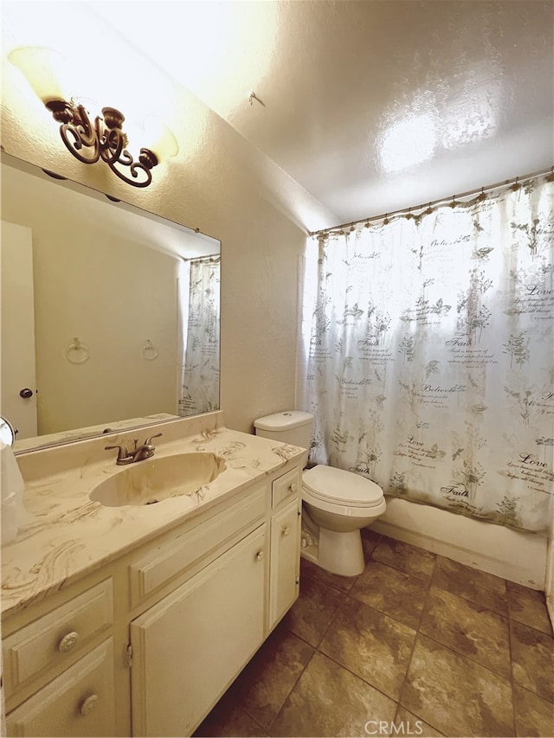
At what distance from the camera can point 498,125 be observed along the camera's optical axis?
4.31ft

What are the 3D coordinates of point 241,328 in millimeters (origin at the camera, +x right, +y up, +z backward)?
(-196, 227, -1544)

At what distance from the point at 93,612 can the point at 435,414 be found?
1701 mm

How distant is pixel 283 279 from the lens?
1793mm

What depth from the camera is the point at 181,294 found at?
1291mm

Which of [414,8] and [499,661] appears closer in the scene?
[414,8]

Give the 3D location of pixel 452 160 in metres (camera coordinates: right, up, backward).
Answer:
(0.98, 1.17, -1.54)

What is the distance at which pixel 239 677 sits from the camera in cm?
104

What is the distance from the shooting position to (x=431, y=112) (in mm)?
1261

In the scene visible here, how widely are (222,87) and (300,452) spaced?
1.59m

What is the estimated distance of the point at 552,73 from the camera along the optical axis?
1.08 meters

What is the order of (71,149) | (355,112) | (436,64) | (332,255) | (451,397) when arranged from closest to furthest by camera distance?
(71,149) < (436,64) < (355,112) < (451,397) < (332,255)

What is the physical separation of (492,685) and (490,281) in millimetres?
1731

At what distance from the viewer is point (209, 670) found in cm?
81

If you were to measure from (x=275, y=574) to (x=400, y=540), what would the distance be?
118cm

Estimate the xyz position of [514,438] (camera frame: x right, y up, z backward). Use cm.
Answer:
(123, -36, -143)

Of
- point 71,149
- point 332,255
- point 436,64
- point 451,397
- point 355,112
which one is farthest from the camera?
point 332,255

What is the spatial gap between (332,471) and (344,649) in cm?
80

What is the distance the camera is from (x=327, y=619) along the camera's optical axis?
4.15 feet

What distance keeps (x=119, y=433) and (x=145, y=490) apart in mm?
233

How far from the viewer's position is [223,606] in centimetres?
83

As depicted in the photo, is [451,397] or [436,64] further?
[451,397]

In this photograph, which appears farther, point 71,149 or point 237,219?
point 237,219
